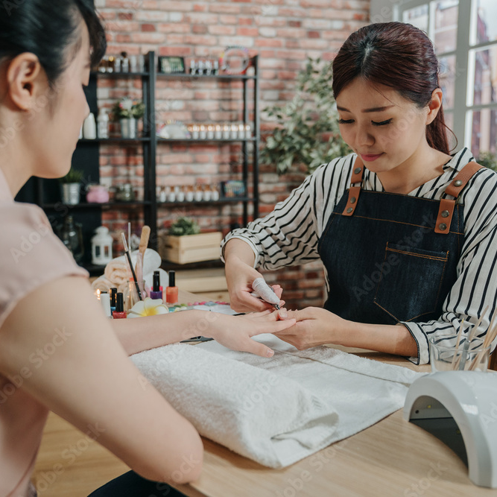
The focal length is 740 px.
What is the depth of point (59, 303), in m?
0.68
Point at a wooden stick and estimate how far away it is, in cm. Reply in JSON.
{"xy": [130, 265], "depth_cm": 148.5}
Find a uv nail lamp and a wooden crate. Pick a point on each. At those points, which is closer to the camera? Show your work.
Uv nail lamp: pixel (492, 425), depth ≈ 79.6 cm
Wooden crate: pixel (192, 247), depth ≈ 349.4 cm
Depths: 79.6 < 349.4
Closer: uv nail lamp
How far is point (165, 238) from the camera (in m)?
3.68
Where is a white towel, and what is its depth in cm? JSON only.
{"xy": [275, 395], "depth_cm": 85.3}
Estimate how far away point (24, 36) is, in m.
0.76
